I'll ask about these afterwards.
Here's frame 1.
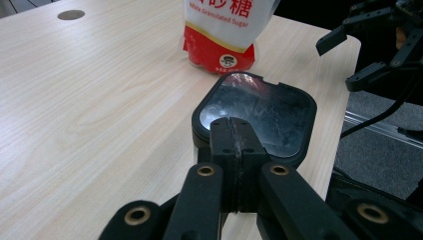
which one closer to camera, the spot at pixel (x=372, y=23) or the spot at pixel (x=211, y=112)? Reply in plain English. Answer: Between the spot at pixel (x=372, y=23) and the spot at pixel (x=211, y=112), the lens is nearest to the spot at pixel (x=211, y=112).
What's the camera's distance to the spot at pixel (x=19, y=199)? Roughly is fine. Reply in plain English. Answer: The photo places the spot at pixel (x=19, y=199) at a depth of 18 cm.
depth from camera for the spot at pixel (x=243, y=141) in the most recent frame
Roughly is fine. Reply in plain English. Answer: The photo places the spot at pixel (x=243, y=141) in the most recent frame at a depth of 9 cm.
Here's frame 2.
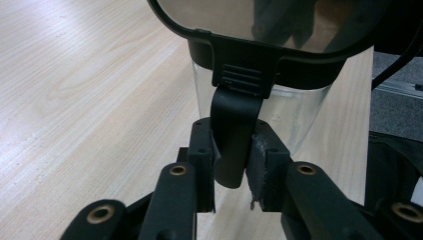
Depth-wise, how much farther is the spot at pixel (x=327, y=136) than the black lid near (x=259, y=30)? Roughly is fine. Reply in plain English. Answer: Along the optical axis, the spot at pixel (x=327, y=136) is offset behind the black lid near (x=259, y=30) by 9 cm.
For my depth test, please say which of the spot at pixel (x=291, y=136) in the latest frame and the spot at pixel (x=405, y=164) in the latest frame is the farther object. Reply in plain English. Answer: Between the spot at pixel (x=405, y=164) in the latest frame and the spot at pixel (x=291, y=136) in the latest frame, the one that lies farther from the camera is the spot at pixel (x=405, y=164) in the latest frame.
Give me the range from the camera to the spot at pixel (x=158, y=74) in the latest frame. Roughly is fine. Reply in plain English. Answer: The spot at pixel (x=158, y=74) in the latest frame sits 21 cm from the camera.
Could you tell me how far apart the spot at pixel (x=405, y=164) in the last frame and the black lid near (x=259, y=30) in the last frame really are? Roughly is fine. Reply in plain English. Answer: A string stretched from the spot at pixel (x=405, y=164) in the last frame to the black lid near (x=259, y=30) in the last frame would measure 25 cm.
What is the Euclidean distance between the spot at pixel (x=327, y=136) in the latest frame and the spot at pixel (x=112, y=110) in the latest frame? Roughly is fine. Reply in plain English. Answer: The segment joining the spot at pixel (x=327, y=136) in the latest frame and the spot at pixel (x=112, y=110) in the latest frame has a length of 17 cm.
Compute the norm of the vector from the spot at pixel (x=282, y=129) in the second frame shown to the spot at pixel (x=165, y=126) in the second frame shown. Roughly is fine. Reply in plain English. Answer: The distance of the spot at pixel (x=282, y=129) in the second frame shown from the spot at pixel (x=165, y=126) in the second frame shown is about 10 cm.
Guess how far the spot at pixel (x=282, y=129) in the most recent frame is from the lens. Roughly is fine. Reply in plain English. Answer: The depth of the spot at pixel (x=282, y=129) in the most recent frame is 10 cm.
